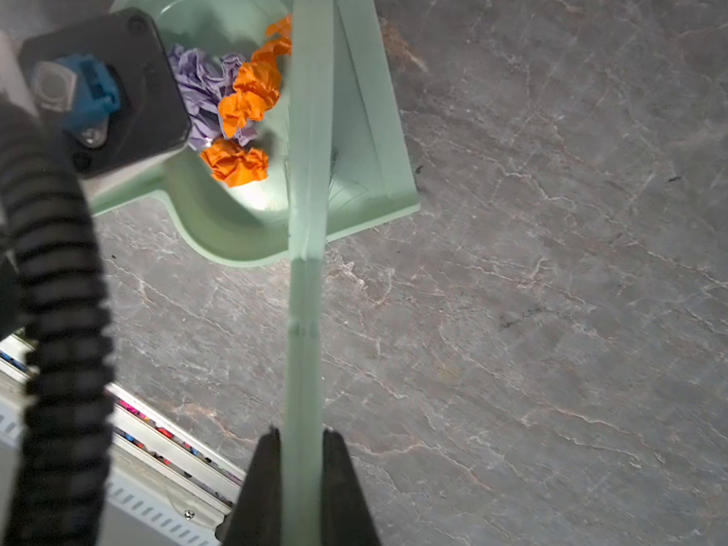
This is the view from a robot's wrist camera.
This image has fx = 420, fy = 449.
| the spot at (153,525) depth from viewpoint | 40.2 centimetres |
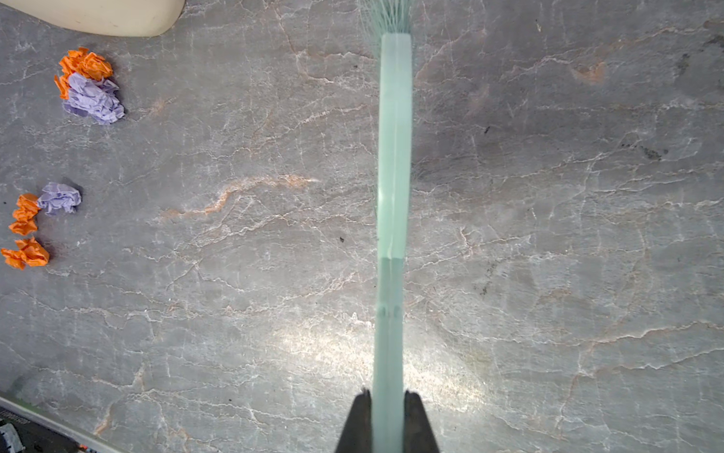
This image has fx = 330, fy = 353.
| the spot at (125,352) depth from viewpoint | 36.4 centimetres |
